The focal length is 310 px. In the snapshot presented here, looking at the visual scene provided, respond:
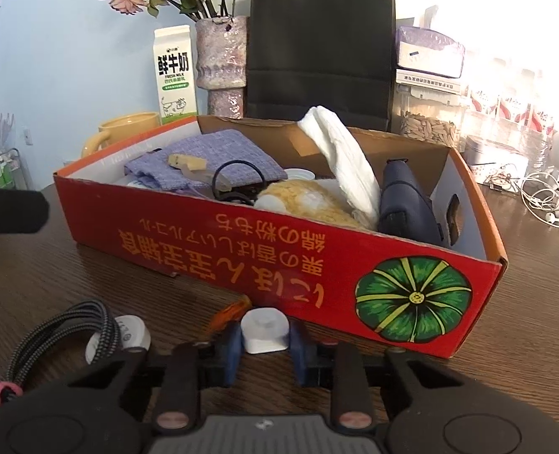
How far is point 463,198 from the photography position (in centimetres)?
20.9

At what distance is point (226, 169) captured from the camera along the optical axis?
0.934 ft

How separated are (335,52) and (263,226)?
419 millimetres

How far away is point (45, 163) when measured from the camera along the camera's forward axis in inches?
45.82

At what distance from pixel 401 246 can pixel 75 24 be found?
47.17 inches

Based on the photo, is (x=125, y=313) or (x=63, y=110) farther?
(x=63, y=110)

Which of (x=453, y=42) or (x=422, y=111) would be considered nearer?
(x=453, y=42)

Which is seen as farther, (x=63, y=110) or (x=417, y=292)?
(x=63, y=110)

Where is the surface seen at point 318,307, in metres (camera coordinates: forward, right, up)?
(0.166, 0.022, -0.044)

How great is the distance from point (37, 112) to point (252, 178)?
138.6cm

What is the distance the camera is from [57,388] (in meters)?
0.053

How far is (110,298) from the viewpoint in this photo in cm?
19.1

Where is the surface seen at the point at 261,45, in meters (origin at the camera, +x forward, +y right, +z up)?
(0.487, -0.029, 0.325)

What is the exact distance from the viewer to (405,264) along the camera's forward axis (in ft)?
0.433

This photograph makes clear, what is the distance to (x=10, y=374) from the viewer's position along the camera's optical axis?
0.375ft

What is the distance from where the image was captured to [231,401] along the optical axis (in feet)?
0.432

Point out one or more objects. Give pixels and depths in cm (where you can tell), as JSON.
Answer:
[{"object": "white plug", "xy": [97, 335]}, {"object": "white cloth", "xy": [343, 159], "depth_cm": 17.8}, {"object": "red cardboard box", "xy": [222, 242], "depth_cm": 16.9}, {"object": "yellow plush toy", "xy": [315, 201], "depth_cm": 19.1}, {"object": "purple knit pouch", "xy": [237, 149], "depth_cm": 32.3}, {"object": "dark blue case", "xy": [407, 204], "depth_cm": 17.5}]

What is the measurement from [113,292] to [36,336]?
0.222ft
